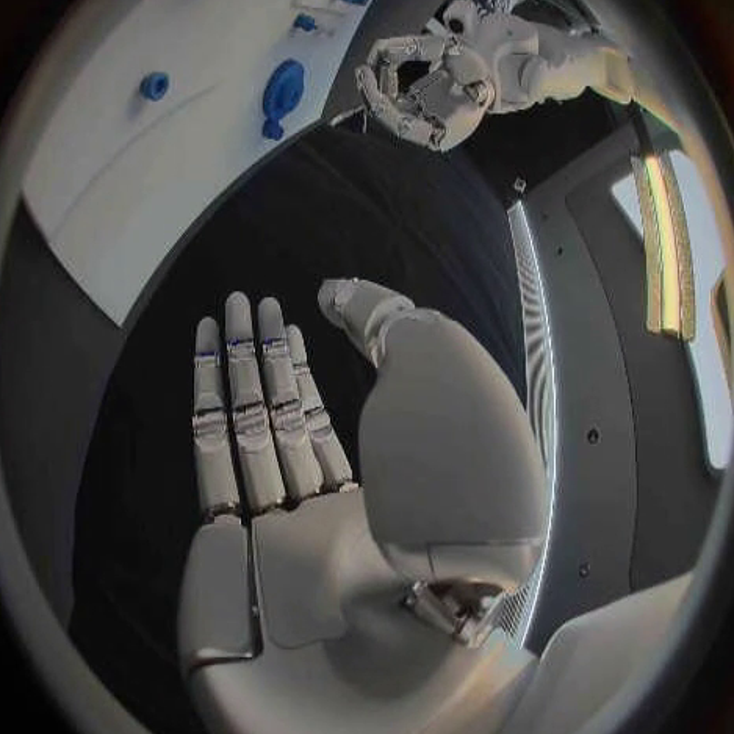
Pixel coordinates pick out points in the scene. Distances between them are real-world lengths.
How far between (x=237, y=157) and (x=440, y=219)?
114.3 centimetres

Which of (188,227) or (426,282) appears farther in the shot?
(426,282)

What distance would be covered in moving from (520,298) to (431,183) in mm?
1385

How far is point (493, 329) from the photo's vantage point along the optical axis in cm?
121.6

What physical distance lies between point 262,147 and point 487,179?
2816 millimetres

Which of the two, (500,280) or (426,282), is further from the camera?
(500,280)

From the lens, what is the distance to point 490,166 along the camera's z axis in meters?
1.766

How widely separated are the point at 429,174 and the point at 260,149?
127.2 centimetres

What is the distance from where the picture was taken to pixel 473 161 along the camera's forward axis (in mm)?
1750

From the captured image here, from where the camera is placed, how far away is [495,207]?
5.972 ft

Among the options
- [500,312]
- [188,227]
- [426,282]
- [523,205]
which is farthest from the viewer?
[523,205]

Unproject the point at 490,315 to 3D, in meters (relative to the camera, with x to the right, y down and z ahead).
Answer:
(0.801, -0.266, 1.219)

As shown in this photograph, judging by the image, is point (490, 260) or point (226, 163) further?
point (490, 260)

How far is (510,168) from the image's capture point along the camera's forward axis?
5.514 feet

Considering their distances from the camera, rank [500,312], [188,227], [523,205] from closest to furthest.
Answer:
1. [188,227]
2. [500,312]
3. [523,205]

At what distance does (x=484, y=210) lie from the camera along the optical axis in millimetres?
1555

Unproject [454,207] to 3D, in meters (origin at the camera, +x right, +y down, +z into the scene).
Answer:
(0.586, -0.845, 1.181)

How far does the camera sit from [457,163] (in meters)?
1.430

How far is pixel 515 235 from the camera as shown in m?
1.959

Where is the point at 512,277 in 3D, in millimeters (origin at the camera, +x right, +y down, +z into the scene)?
(1396, -680, 1679)

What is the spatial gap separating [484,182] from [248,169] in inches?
103.60

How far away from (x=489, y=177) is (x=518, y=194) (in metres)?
0.450

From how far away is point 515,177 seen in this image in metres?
1.745
